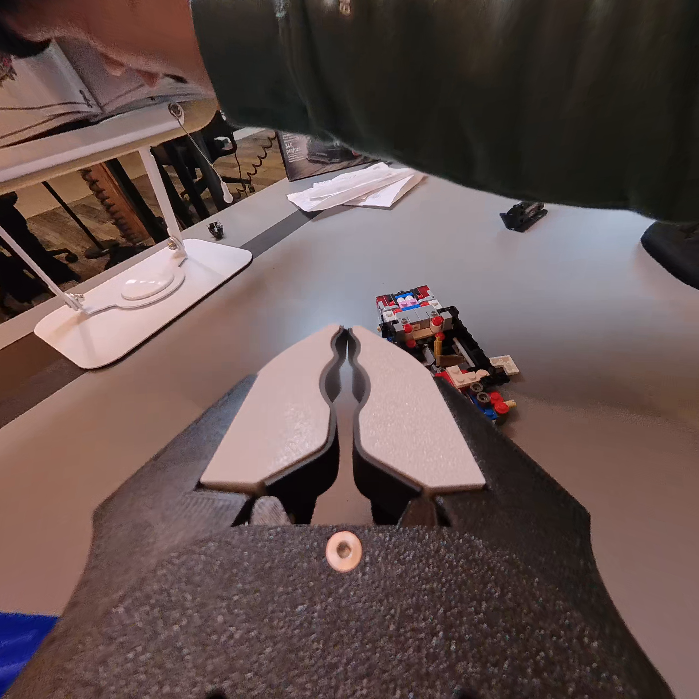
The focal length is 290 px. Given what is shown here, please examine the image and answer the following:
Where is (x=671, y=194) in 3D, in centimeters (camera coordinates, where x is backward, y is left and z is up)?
(-14.6, -16.0, 7.7)

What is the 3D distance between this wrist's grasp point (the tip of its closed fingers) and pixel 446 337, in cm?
12.0

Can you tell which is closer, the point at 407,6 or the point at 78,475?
the point at 407,6

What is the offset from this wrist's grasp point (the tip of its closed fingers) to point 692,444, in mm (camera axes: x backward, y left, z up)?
(-24, -197, -64)

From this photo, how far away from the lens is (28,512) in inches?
7.63

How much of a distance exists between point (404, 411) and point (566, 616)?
4.8 centimetres

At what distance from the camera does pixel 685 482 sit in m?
0.156

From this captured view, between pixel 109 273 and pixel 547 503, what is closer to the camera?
pixel 547 503

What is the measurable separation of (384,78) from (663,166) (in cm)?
14.1

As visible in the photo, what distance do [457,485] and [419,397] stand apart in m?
0.028

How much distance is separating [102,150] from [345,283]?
0.237 m

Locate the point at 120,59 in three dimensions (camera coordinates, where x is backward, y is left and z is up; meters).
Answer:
(-0.184, 0.144, 0.182)

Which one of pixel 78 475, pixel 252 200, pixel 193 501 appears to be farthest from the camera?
pixel 252 200

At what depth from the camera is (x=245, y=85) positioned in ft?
0.523

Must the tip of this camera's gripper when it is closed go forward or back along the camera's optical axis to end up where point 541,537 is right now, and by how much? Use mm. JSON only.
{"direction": "back", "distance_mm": 88}

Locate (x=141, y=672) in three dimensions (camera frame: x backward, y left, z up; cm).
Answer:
(-3.7, 2.6, -4.1)

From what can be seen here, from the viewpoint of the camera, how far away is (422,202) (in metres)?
0.437

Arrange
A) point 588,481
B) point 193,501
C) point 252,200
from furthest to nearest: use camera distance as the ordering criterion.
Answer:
point 252,200 → point 588,481 → point 193,501

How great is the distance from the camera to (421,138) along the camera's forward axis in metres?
0.162

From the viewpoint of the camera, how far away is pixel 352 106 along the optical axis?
158 mm

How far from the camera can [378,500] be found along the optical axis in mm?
73

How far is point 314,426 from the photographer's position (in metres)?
0.077

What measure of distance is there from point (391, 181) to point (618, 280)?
1.105 feet

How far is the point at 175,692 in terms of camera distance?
1.41 inches

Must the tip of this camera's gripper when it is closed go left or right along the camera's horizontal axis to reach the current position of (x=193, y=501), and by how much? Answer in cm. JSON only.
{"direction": "left", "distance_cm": 3.1}

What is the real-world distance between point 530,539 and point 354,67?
7.92 inches

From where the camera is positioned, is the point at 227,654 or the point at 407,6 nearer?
the point at 227,654
